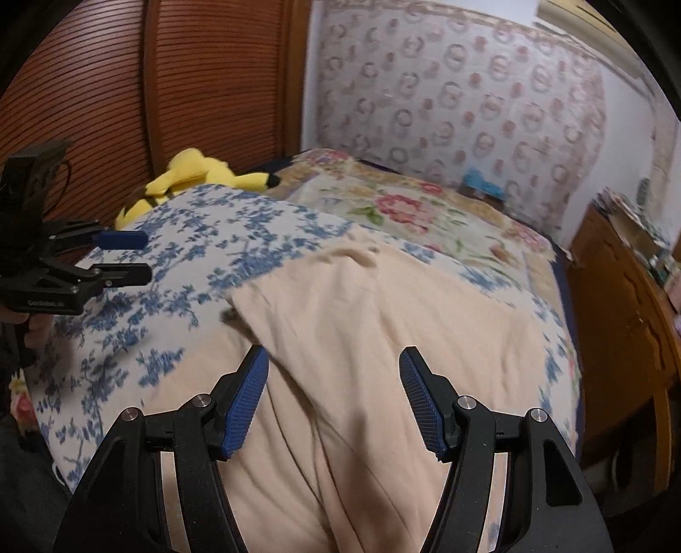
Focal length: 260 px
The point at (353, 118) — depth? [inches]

71.6

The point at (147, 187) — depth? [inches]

20.7

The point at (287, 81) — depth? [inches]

40.3

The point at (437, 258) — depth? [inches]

12.9

